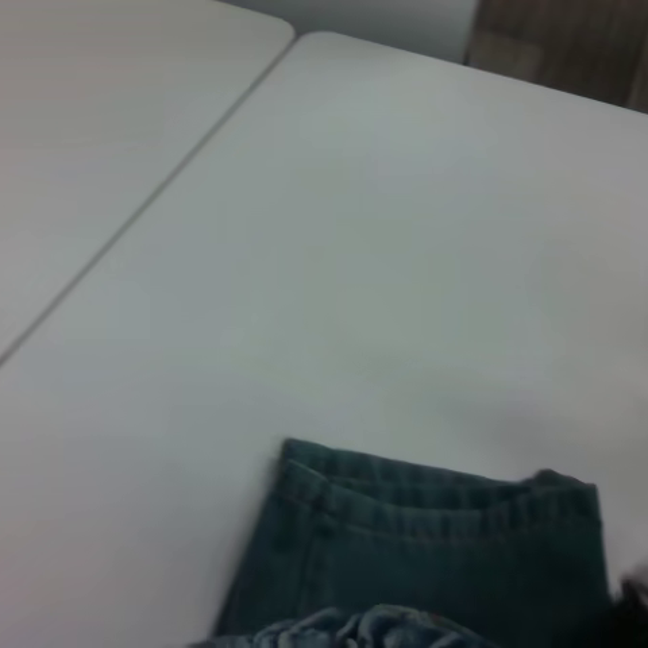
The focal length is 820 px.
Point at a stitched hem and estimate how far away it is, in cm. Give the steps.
Position in the image: (425, 506)
Endpoints: (279, 494), (599, 509)
Apparent span = sqrt((599 - 279)**2 + (509 - 494)**2) = 320 px
Physical span ~ 16.9 cm
Depth = focal length * physical span / apparent span = 820 * 16.9 / 320 = 43.3 cm
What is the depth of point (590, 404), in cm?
49.5
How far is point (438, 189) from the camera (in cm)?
62.5
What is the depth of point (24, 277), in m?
0.555
